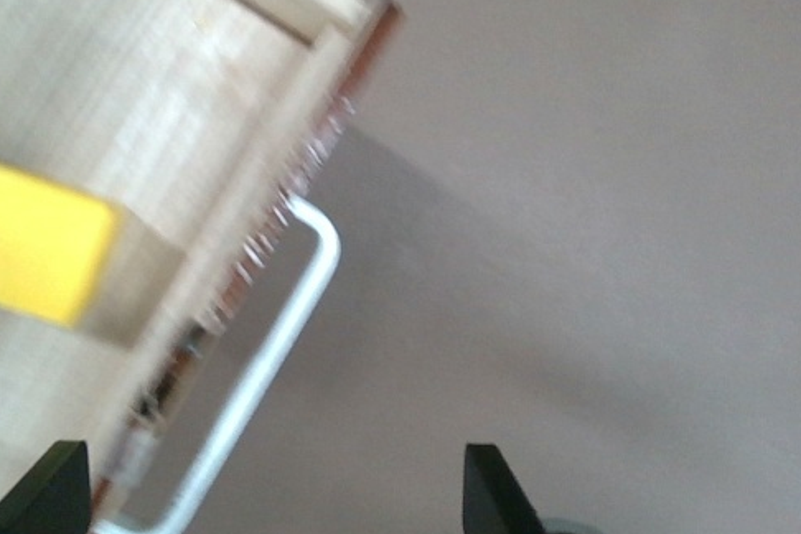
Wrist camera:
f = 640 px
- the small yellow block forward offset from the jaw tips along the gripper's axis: 9.0 centimeters
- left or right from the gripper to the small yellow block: left
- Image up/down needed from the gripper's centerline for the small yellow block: up
